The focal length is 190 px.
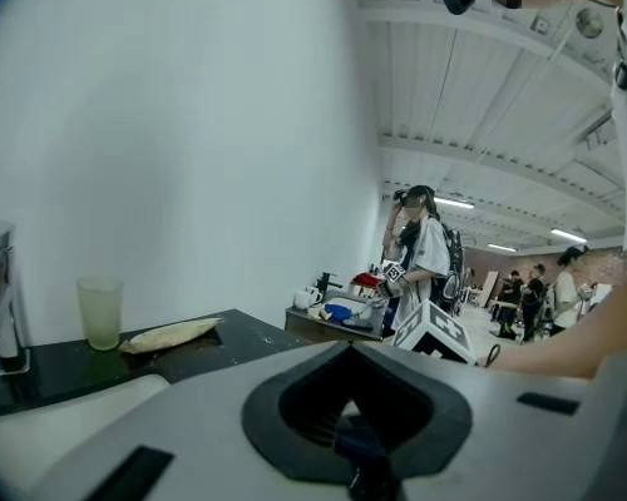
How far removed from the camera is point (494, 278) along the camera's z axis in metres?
2.871

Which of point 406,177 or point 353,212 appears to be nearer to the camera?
point 353,212

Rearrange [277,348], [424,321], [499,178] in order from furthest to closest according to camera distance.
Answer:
[499,178] > [277,348] > [424,321]

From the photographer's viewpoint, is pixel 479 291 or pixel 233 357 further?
pixel 479 291

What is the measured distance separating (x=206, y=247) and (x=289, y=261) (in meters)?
0.439

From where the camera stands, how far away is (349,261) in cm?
199.9

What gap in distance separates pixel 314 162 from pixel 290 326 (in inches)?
33.13

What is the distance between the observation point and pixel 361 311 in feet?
3.830

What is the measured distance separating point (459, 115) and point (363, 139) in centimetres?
154.3

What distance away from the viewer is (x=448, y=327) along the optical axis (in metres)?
0.145

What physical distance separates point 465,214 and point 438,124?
91.45 inches

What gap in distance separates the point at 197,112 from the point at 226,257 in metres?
0.371

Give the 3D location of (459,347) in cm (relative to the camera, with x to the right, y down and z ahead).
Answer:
(12.0, 8.5, 12.1)

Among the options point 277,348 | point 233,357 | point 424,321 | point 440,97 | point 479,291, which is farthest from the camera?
point 479,291

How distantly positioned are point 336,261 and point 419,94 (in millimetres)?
2323

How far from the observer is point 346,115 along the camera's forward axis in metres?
1.167

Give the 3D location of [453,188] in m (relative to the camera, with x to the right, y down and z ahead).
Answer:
(2.874, -1.316, 3.160)

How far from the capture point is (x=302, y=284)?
3.476 ft

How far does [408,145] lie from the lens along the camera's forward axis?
2532 millimetres

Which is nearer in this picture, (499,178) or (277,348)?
(277,348)

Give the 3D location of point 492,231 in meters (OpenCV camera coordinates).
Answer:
(3.987, -0.429, 3.107)

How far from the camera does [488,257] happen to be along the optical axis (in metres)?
3.198

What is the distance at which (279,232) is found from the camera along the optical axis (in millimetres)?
755
